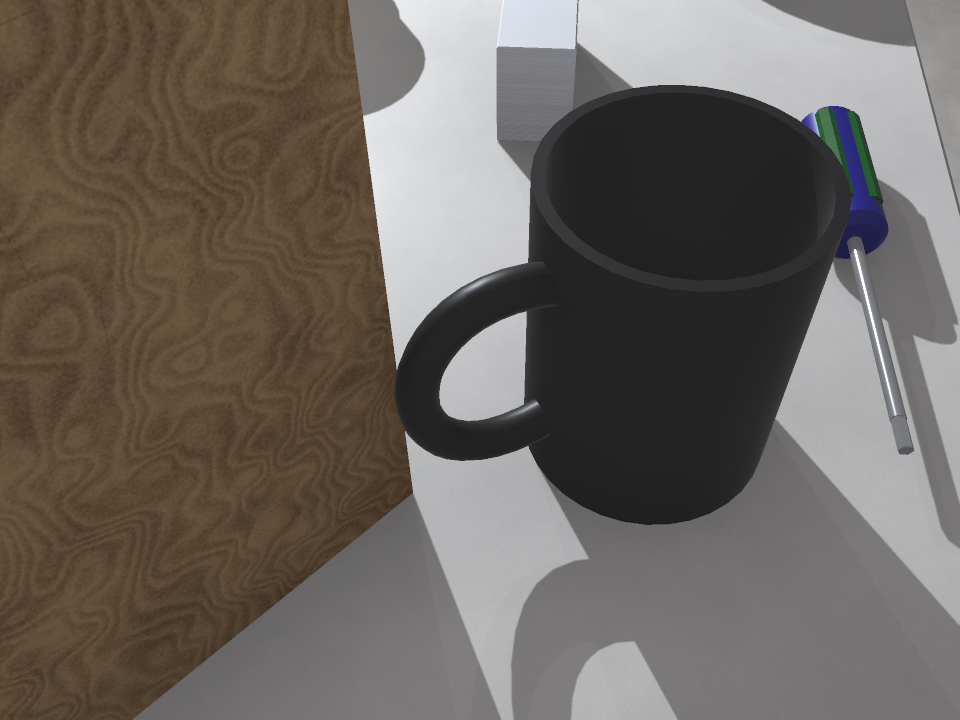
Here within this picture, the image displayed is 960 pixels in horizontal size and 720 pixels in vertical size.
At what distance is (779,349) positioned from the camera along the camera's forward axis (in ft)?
0.672

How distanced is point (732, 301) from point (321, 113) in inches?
3.31

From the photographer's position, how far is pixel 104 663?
0.200 metres

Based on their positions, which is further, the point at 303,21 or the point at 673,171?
the point at 673,171

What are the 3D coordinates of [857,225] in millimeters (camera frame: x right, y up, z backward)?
(114, 41, -293)

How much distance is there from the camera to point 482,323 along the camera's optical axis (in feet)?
0.654

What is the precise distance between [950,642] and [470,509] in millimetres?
119

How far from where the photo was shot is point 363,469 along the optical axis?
23.1 centimetres

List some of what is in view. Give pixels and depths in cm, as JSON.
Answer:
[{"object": "mug", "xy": [631, 343], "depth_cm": 19.8}]

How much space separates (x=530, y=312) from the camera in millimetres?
228

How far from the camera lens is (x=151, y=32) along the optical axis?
12.7cm

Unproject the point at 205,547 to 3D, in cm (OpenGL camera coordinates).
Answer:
(-5.7, -3.9, -20.2)

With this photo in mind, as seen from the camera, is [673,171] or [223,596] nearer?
[223,596]

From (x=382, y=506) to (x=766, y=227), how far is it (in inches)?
4.65

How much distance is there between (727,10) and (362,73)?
15.4 centimetres

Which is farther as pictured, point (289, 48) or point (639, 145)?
point (639, 145)

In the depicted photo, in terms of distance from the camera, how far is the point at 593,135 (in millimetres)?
225

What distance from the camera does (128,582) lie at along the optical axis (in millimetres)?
190
